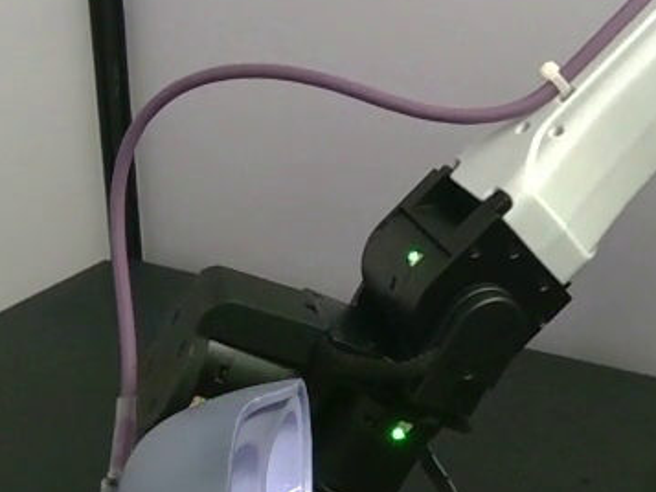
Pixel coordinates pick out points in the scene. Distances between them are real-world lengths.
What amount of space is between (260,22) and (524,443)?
53.0 cm

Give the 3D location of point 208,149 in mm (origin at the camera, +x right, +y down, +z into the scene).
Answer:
(-144, -118, 983)

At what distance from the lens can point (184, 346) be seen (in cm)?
31.1

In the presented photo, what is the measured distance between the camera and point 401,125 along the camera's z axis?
33.62 inches

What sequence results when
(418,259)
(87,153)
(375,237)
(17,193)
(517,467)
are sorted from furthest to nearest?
(87,153)
(17,193)
(517,467)
(375,237)
(418,259)

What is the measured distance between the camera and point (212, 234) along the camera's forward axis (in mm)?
1024

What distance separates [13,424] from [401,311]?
0.49 meters

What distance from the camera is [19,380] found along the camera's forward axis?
0.76 metres

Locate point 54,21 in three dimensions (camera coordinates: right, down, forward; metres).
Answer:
(-0.306, -0.253, 0.913)

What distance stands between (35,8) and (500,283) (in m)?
0.74

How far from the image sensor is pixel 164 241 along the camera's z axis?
3.495ft

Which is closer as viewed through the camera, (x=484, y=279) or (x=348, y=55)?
(x=484, y=279)

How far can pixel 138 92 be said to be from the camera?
100.2cm

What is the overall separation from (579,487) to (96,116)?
0.71 metres

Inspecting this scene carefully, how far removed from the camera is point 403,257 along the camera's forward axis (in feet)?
1.10

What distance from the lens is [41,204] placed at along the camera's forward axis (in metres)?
0.95

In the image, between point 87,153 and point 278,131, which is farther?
point 87,153

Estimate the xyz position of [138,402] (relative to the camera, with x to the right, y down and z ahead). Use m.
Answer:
(-0.075, 0.063, 0.329)

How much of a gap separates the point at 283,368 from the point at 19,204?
69.3 cm

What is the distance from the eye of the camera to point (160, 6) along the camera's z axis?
3.105 feet

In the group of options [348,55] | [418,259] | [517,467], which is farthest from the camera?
[348,55]

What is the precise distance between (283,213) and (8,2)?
0.37 meters

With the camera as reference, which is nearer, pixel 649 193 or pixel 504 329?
pixel 504 329
